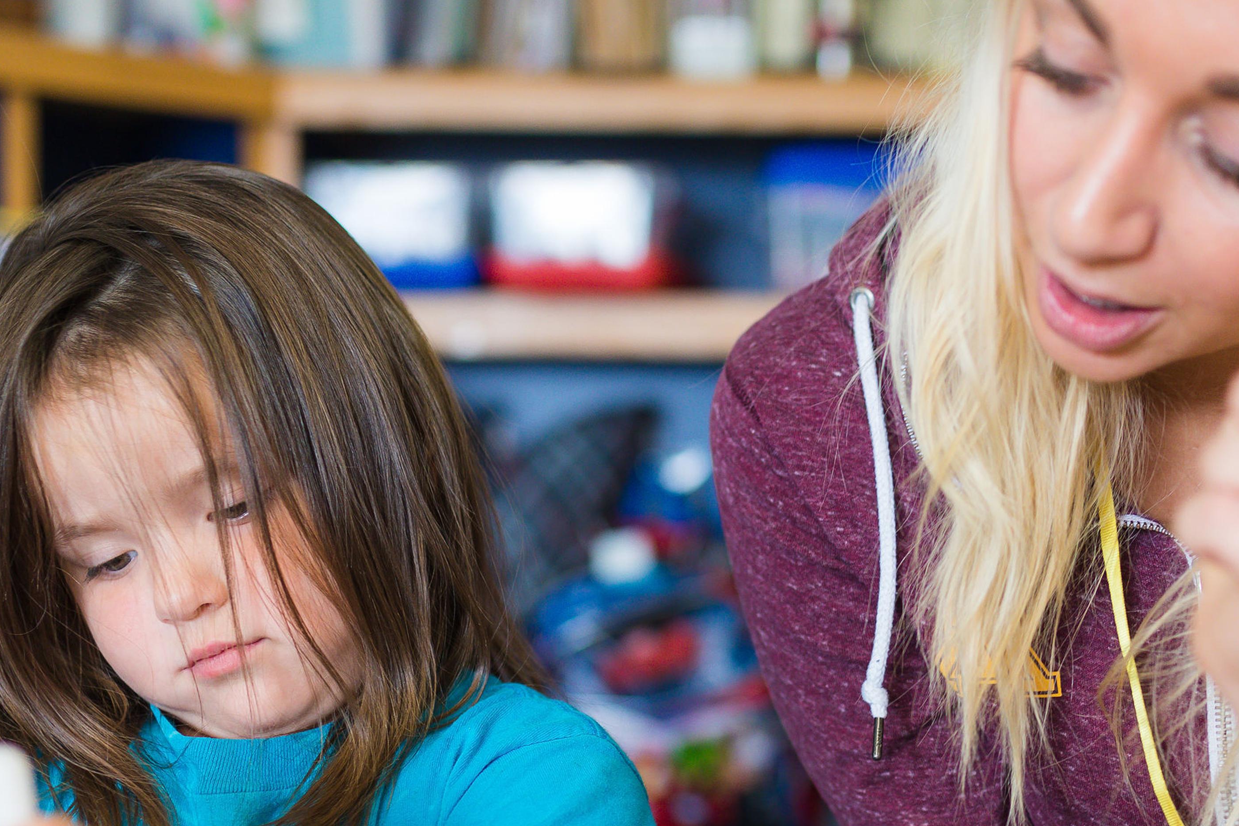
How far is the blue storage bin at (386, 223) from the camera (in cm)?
244.5
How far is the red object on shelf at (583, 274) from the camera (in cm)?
245.9
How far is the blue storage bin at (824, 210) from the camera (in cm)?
247.9
